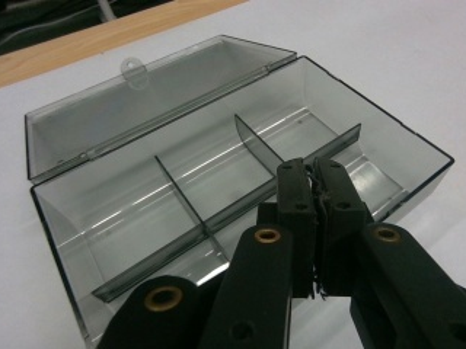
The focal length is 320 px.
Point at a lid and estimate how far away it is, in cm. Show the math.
Location: (150, 98)
Endpoints: (27, 150), (262, 44)
Span in pixels = √((262 - 27)² + (150 - 44)²) = 258 px
Actual span ≈ 21.1 cm
Distance from the camera = focal length · actual span / span in pixels = 320 · 21.1 / 258 = 26.2 cm
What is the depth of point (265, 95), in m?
0.229
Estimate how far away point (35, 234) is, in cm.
19.3
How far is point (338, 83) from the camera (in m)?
0.204
